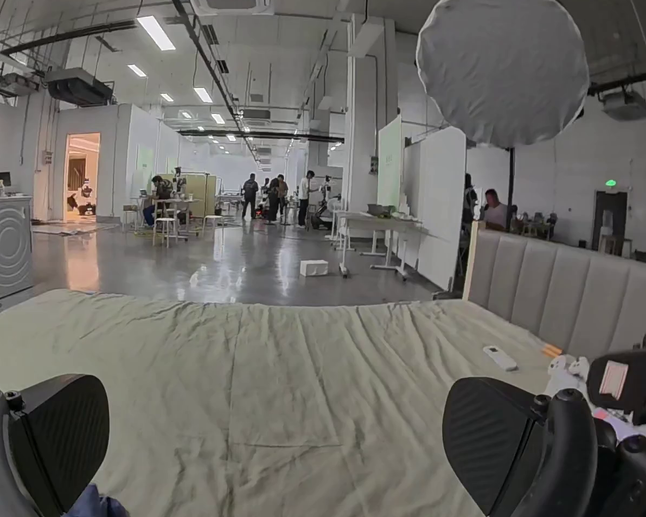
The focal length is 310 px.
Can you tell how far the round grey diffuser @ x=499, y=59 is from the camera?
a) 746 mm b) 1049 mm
b) 1049 mm
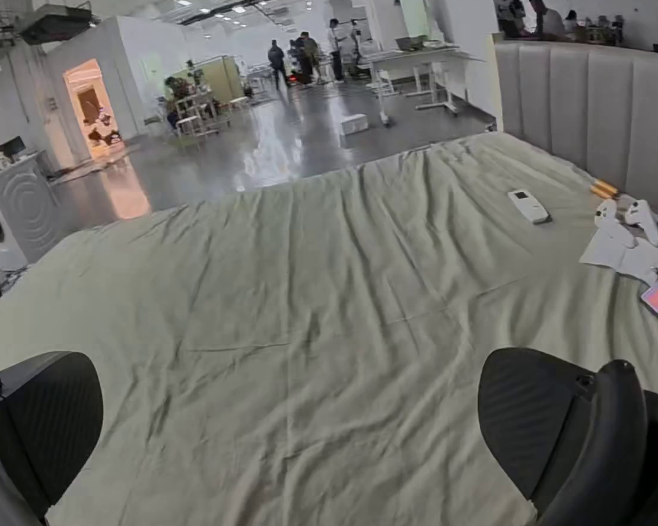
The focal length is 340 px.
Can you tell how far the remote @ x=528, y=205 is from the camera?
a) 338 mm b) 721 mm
b) 721 mm
